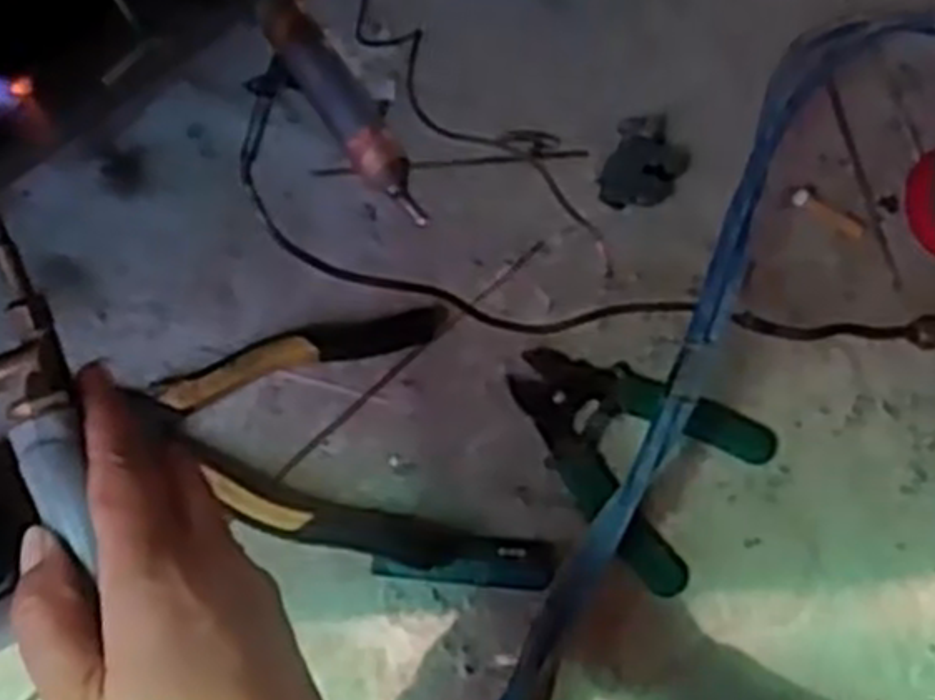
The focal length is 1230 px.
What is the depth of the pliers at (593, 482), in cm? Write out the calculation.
Edges: (525, 351), (680, 593)
Real size across the line of sight ≈ 14.4 cm
Size in the image = √((680 - 525)² + (593 - 351)²) = 287 px
Depth = focal length · real size / size in the image = 1230 · 14.4 / 287 = 61.7 cm
